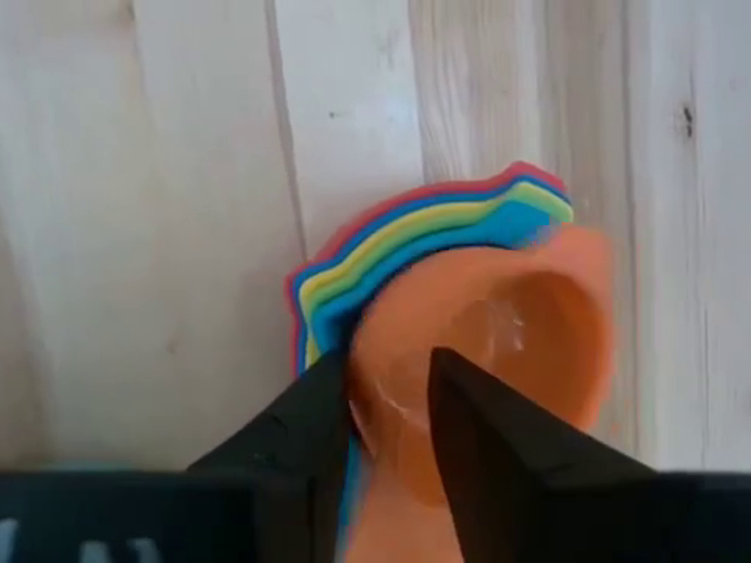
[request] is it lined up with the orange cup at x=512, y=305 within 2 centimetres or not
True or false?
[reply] False
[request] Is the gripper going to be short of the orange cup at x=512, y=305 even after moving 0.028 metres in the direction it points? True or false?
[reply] False
